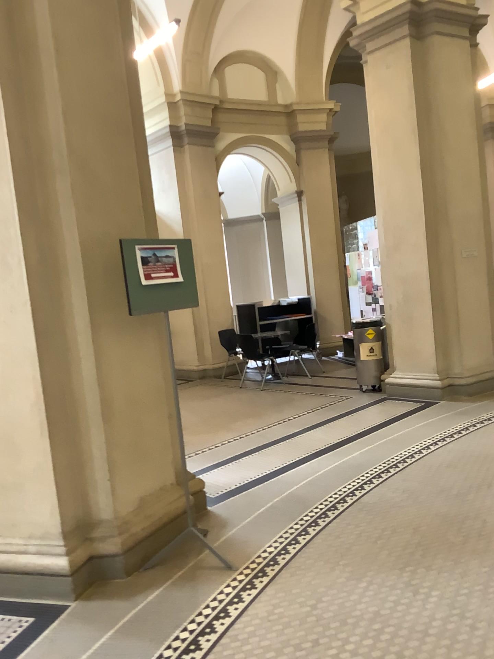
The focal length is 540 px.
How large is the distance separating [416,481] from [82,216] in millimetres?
2801

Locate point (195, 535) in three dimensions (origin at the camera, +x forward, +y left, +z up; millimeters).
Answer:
(3309, 319, -1262)

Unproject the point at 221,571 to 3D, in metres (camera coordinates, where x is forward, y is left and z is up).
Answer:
(2.89, 0.14, -1.29)

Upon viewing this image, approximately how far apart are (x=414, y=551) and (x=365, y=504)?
0.65 m

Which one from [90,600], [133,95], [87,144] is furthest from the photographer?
[133,95]

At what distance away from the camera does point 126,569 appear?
296cm

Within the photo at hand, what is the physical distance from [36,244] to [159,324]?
857 millimetres

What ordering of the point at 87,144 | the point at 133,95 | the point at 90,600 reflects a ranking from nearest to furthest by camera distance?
the point at 90,600
the point at 87,144
the point at 133,95

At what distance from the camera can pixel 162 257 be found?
9.83 feet

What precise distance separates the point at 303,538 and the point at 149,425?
1.12 m

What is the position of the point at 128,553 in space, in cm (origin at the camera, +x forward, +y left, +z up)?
(298, 65, -123)

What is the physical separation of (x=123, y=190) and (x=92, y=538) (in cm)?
200

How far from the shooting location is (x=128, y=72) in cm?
350

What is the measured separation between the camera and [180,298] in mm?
3094

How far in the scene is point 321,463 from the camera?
4387 mm

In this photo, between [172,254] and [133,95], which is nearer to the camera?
[172,254]

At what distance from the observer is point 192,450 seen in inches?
197

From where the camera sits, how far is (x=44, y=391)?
2.82 m

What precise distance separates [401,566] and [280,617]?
0.71 meters

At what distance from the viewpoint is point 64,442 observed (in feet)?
9.70

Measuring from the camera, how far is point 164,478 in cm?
327
